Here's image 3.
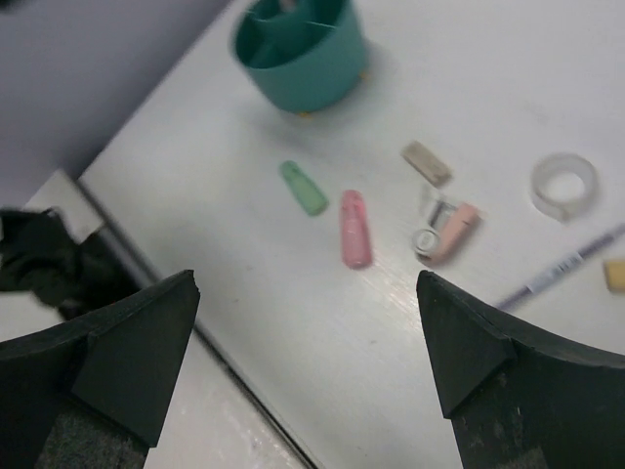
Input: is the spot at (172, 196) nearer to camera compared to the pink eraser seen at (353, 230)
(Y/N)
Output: N
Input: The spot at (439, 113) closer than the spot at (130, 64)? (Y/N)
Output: Y
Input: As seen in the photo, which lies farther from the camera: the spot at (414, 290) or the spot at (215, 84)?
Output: the spot at (215, 84)
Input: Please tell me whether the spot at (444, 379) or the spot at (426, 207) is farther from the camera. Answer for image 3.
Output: the spot at (426, 207)
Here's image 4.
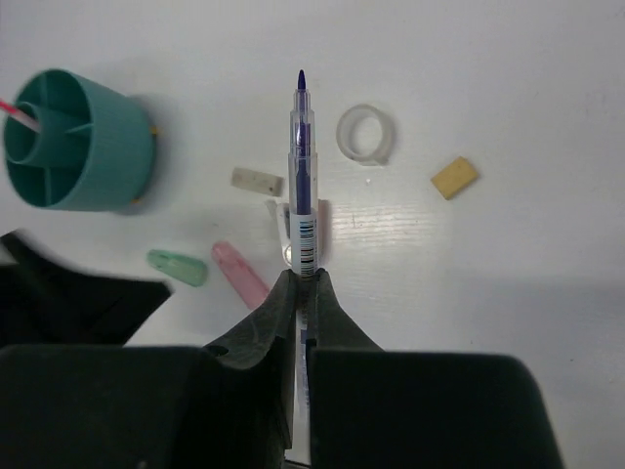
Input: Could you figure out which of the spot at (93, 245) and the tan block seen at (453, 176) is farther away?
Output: the spot at (93, 245)
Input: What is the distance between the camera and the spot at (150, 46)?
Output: 0.471 m
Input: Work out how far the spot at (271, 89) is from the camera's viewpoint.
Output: 0.404 m
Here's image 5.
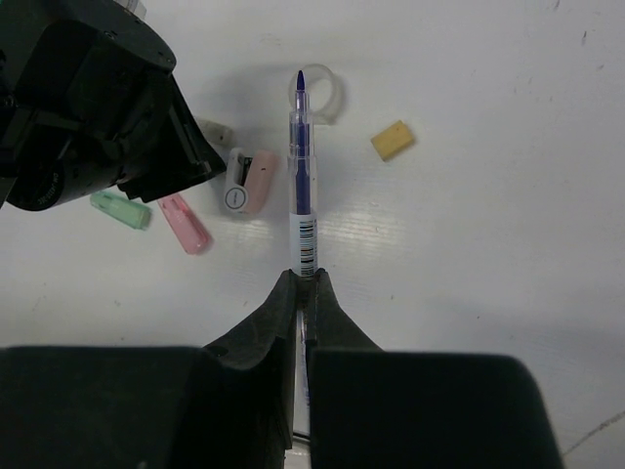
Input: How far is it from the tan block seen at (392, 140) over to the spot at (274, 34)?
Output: 0.178 m
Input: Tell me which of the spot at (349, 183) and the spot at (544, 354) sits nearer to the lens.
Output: the spot at (544, 354)
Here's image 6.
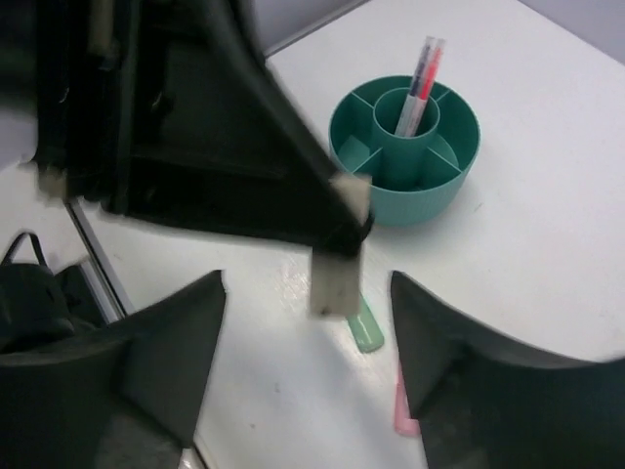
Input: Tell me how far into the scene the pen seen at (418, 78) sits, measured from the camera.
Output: 0.356 m
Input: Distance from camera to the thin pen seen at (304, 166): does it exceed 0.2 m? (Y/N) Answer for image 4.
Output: N
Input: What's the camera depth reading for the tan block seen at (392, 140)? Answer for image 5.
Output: 0.341 m
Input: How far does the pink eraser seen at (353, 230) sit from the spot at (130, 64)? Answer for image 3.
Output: 0.527 m
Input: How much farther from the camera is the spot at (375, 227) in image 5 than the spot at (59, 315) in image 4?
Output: 0.118 m
